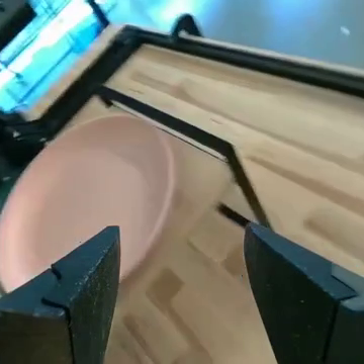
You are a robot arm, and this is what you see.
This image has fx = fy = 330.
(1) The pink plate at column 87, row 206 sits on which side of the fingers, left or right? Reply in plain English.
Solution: Compared with the jaws, the pink plate at column 87, row 206 is off to the left.
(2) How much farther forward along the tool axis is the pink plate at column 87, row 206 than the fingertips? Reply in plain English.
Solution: The fingertips would come level with the pink plate at column 87, row 206 after a forward move of 20.2 centimetres.
